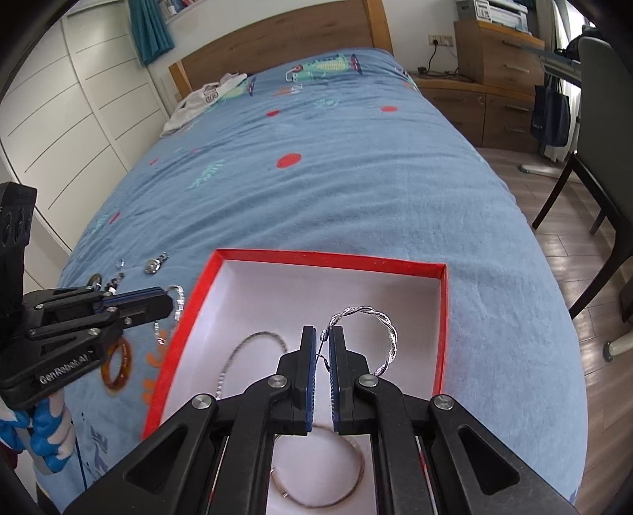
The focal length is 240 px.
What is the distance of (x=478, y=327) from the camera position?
6.12 inches

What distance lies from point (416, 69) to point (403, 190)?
4.957ft

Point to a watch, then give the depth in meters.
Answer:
(154,264), 0.299 meters

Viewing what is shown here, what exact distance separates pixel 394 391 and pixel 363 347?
0.332 ft

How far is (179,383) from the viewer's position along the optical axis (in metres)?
0.174

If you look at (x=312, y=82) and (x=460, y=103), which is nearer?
(x=312, y=82)

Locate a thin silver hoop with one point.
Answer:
(245, 353)

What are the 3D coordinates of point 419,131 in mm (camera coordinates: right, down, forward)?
(179, -255, 373)

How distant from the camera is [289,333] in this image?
19.5 cm

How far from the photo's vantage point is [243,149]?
477 millimetres

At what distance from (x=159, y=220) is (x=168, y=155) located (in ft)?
1.779

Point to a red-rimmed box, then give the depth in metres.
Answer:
(332, 258), 0.183 metres

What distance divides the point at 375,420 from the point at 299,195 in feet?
0.920

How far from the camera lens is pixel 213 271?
0.217 meters

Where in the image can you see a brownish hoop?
(340, 475)

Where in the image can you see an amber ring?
[117, 367]

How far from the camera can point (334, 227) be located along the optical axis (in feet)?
0.825

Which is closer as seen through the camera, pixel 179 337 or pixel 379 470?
pixel 379 470

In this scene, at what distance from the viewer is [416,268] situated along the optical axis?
0.160 m

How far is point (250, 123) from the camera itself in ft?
2.002

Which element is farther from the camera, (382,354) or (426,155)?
(426,155)

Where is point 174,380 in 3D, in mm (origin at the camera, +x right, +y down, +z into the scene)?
(-130, 97, 170)

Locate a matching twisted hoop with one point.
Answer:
[386,329]
